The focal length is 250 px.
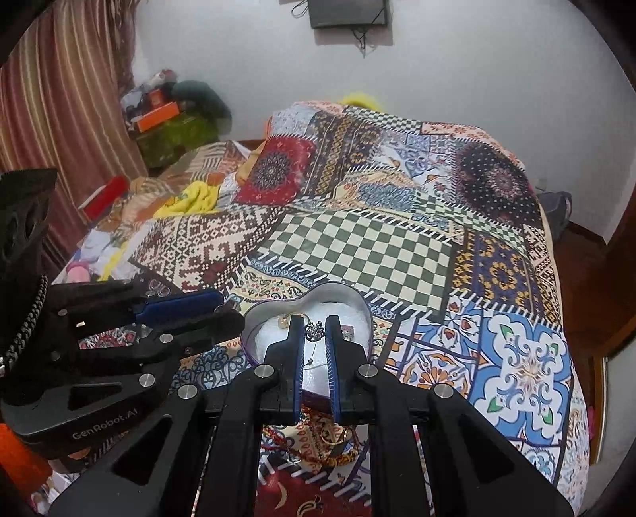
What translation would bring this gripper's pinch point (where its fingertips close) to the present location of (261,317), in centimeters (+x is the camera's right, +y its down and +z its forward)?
(-3.9, 0.7, 6.0)

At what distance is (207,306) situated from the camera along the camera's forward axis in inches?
5.57

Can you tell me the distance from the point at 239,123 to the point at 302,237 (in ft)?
5.353

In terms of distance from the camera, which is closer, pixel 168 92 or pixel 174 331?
pixel 174 331

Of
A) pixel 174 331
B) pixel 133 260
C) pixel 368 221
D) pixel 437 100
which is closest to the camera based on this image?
pixel 174 331

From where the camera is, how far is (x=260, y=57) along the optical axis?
107.3cm

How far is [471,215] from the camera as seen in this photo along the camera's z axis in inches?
16.39

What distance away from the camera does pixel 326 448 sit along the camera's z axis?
130 millimetres

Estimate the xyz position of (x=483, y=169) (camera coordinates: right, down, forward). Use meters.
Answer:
(0.431, -0.233, 0.465)

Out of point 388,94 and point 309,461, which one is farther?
point 388,94

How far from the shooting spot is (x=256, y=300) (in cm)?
23.5

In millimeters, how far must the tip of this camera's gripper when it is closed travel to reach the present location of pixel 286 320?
64

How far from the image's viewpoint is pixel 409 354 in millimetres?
181

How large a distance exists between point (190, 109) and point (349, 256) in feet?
5.263

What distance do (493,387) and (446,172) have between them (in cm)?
50.3

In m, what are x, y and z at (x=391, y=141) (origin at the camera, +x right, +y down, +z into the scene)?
(0.213, -0.317, 0.562)

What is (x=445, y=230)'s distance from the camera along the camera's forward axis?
0.267 meters

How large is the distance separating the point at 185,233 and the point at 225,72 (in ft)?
5.109

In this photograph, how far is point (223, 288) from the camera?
25.5 cm

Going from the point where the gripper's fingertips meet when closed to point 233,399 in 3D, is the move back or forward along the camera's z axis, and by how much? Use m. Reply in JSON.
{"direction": "back", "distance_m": 0.065}

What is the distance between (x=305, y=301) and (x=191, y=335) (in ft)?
0.342

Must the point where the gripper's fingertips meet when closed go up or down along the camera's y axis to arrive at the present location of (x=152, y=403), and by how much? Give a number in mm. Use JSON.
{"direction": "down", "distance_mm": 19}

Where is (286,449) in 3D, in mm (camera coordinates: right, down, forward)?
(-16, 124, 128)

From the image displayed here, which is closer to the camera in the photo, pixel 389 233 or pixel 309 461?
pixel 309 461

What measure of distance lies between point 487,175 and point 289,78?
125.5 centimetres

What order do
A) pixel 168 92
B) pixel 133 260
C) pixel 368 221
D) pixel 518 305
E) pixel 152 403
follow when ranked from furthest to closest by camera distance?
pixel 168 92
pixel 133 260
pixel 368 221
pixel 518 305
pixel 152 403

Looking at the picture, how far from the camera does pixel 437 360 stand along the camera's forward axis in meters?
0.174
